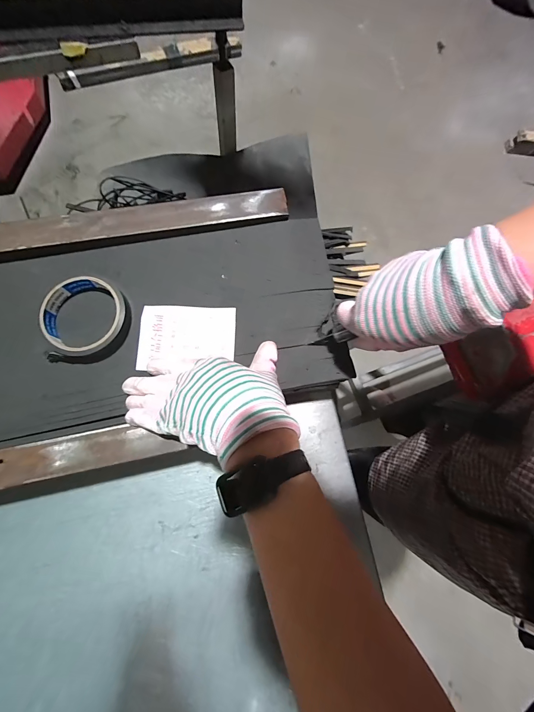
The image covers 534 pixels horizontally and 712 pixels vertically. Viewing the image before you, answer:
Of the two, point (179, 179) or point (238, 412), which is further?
point (179, 179)

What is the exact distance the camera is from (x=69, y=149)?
4.975 feet

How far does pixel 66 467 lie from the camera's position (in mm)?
277

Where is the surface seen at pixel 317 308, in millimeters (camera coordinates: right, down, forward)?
(60, -57, 341)

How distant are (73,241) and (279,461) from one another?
0.333 m

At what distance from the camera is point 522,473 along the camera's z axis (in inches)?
9.38

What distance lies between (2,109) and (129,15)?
1045mm

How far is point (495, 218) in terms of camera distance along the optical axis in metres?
1.544

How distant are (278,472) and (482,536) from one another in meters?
0.300

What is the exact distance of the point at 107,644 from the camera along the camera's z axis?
30.4 centimetres

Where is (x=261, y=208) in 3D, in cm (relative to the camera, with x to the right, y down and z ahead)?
(-0.6, -18.2, 35.5)

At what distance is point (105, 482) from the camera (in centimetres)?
35.0

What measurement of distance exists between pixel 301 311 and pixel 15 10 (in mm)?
1018

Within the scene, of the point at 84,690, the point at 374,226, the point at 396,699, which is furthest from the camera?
the point at 374,226

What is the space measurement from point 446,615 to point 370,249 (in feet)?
4.699

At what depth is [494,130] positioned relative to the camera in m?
1.517

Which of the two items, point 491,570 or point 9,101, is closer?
point 491,570

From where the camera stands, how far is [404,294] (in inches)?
8.67

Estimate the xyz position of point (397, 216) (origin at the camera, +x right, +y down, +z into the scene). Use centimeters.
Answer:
(71.0, -76.0, 156.0)

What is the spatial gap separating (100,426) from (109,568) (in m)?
0.172

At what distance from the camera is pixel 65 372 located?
31.3 cm

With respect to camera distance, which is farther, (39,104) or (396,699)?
(39,104)

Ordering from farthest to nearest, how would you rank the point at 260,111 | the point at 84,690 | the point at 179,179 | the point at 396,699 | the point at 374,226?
the point at 260,111 → the point at 374,226 → the point at 179,179 → the point at 84,690 → the point at 396,699
